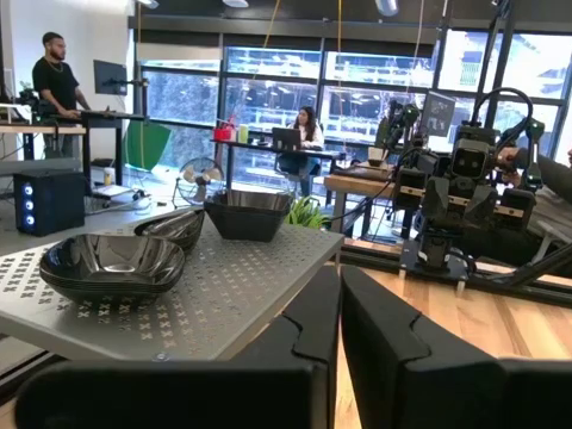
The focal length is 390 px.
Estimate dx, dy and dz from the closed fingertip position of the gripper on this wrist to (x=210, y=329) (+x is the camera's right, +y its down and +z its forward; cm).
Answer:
(-5.9, 4.7, 11.8)

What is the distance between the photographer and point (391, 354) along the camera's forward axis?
2.46 inches

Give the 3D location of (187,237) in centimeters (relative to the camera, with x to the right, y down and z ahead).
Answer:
(-8.5, 2.0, 34.0)

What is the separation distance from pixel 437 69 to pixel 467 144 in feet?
12.092

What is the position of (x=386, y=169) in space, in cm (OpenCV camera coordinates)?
(59.4, -26.3, 224.8)

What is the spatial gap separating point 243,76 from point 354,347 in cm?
458.1

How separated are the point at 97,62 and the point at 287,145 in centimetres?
193.6

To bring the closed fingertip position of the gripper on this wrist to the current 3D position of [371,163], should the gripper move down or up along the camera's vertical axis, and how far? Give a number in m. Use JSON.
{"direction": "up", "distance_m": 0.337}

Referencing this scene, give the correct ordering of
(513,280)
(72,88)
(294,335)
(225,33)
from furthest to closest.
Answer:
(225,33)
(72,88)
(513,280)
(294,335)

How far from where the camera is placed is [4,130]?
9.283ft

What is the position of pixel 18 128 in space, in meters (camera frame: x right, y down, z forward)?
(-1.955, -0.632, 2.906)

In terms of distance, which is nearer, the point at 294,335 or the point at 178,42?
the point at 294,335

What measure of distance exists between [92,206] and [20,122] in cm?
87.2

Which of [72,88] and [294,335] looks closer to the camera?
[294,335]

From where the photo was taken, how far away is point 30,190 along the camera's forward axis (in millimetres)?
2920

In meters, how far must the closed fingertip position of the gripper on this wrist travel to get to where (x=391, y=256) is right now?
0.705

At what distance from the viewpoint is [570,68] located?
356.4 centimetres

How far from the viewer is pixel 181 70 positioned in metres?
4.529

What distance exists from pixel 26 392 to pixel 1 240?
3446mm

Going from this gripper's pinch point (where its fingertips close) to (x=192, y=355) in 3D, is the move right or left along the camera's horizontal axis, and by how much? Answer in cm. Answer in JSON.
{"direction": "left", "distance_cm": 6.4}

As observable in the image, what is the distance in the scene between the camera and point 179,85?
4.562 m

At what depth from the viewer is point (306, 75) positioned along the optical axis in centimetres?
416.6

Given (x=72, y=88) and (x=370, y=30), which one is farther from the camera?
(x=370, y=30)

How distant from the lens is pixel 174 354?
201 mm

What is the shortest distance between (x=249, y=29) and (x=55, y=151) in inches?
91.65

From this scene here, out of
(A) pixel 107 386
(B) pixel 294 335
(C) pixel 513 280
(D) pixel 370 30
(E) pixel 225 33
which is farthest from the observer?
(E) pixel 225 33

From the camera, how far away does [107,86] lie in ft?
12.382
